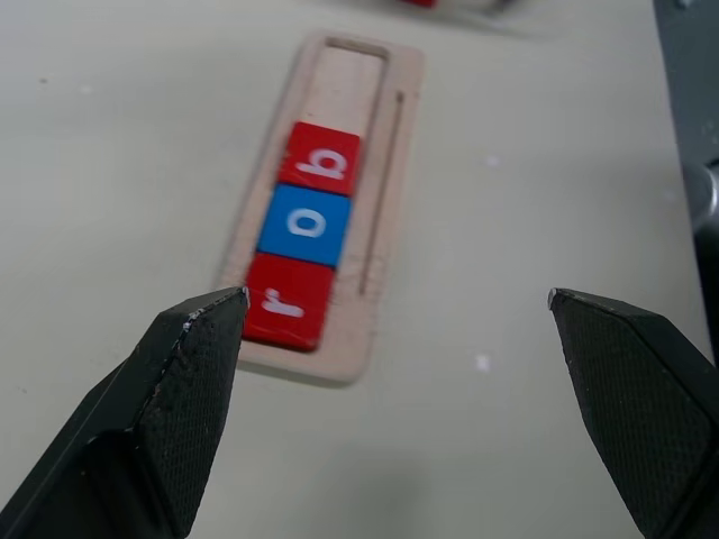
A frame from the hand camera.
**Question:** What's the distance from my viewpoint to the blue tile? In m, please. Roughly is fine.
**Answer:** 0.17

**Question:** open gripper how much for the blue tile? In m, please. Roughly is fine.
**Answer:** 0.03

